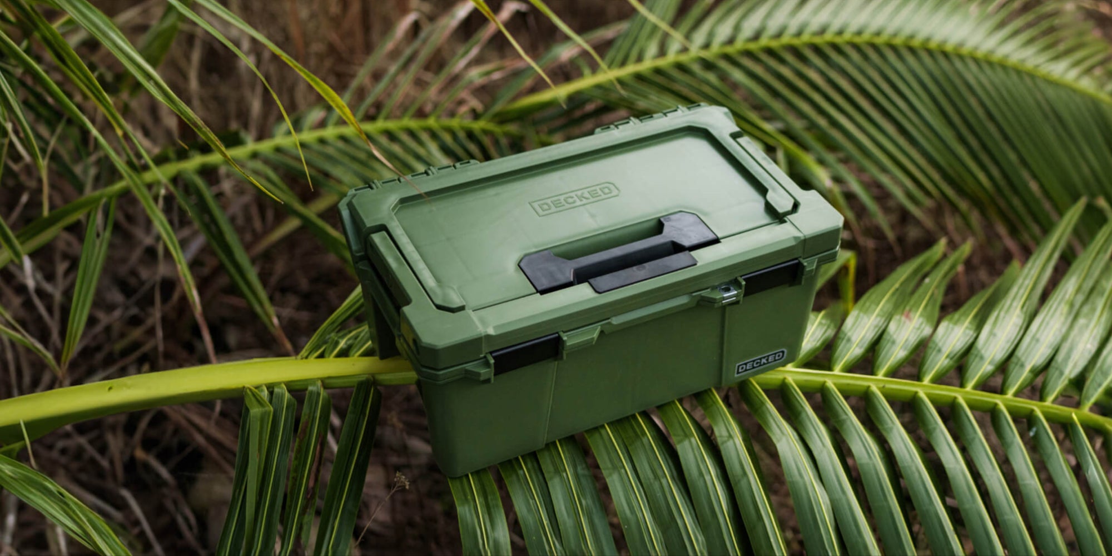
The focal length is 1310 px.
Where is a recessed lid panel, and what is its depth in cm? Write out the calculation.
Location: (575, 205)
Endpoints: (405, 239), (772, 182)
Apparent span = √((772 - 405)² + (239 - 182)²) = 371 px
True span ≈ 38.7 cm
Distance = focal length · true span / apparent span = 1310 · 38.7 / 371 = 136.6 cm
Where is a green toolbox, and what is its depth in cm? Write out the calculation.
Location: (585, 278)
Endpoints: (371, 322), (838, 224)
Apparent span = √((838 - 371)² + (322 - 224)²) = 477 px
True span ≈ 48.2 cm
Distance = focal length · true span / apparent span = 1310 · 48.2 / 477 = 132.4 cm
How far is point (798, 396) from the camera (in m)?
1.397
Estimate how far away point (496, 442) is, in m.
1.308
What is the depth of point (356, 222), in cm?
133.5
